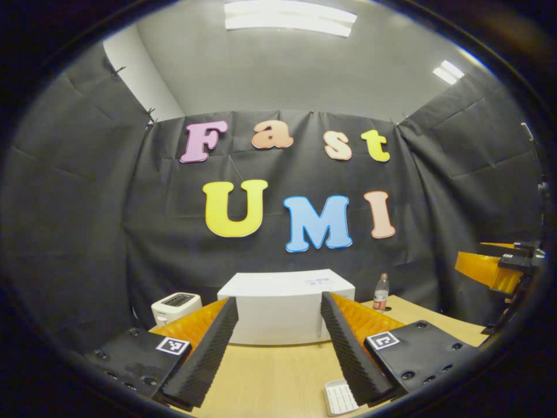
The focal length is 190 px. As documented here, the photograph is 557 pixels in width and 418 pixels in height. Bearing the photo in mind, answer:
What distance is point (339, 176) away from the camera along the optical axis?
3.476ft

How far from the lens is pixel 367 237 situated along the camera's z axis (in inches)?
37.60

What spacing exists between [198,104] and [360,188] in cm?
285.6

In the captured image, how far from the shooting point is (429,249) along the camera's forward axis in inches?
33.64

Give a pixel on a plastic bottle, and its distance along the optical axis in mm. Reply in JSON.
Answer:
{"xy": [380, 292], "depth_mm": 649}

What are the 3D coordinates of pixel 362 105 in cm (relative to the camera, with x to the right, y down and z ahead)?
(133.0, -183.0, 226.0)

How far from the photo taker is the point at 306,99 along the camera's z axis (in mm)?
2325

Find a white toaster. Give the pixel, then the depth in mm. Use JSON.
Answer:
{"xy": [174, 306], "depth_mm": 507}

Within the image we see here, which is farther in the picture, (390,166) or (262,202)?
(390,166)

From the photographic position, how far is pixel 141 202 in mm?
878

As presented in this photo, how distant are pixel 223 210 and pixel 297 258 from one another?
0.474 meters

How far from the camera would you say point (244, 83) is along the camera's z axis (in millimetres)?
2051

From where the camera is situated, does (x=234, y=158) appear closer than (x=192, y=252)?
No

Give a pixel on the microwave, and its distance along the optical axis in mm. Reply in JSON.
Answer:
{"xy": [281, 310], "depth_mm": 492}

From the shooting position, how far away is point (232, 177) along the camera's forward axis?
100.7 centimetres

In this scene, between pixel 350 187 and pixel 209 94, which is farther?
pixel 209 94

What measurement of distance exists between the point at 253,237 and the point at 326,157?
0.706 meters

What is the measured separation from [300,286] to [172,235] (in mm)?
720

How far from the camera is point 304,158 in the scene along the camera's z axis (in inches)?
42.40

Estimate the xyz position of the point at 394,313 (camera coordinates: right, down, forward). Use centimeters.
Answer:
(54.1, 54.1, 59.5)
